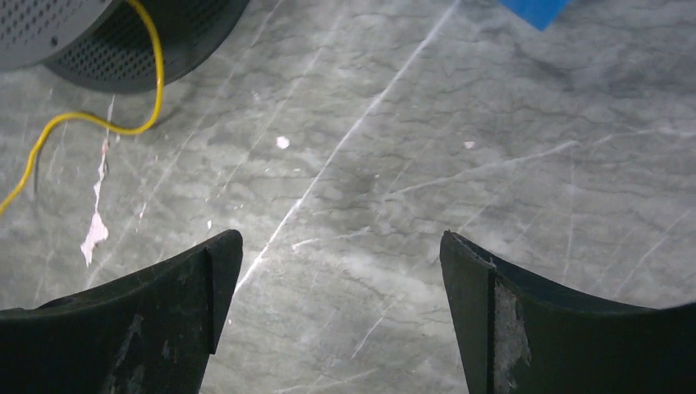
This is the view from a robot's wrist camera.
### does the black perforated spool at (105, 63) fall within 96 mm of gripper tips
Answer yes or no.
No

